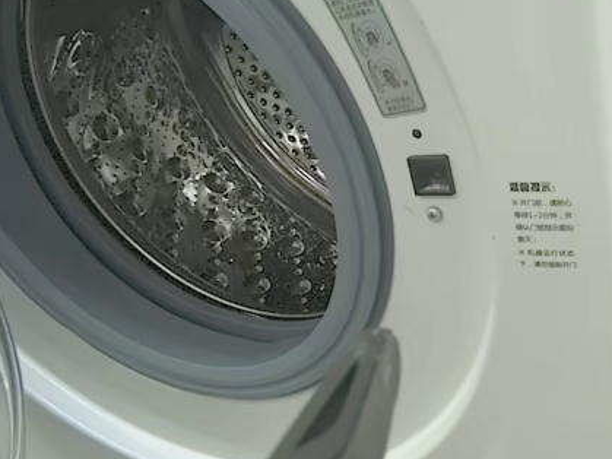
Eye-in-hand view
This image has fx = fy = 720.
**Now find how far the surface at (x=511, y=117) is from the machine at (x=586, y=51).
A) 7 centimetres B) 11 centimetres C) 4 centimetres D) 18 centimetres**
C

**Now find how far the surface at (x=563, y=367) is from the surface at (x=355, y=200).
A) 2 centimetres B) 3 centimetres C) 14 centimetres D) 7 centimetres**
C

**Now find how far the surface at (x=482, y=281) is from the surface at (x=232, y=271).
A) 58 centimetres B) 40 centimetres**
B

**Now find how far the surface at (x=342, y=76) is from the surface at (x=329, y=94). Roughly is fine.**
1 centimetre

**What is the distance between the camera and the machine at (x=586, y=51)?
A) 9 centimetres B) 28 centimetres C) 19 centimetres D) 13 centimetres**
B

**How far is the surface at (x=355, y=200) from where the picture was taken?
A) 10 centimetres B) 20 centimetres C) 77 centimetres D) 40 centimetres**
D

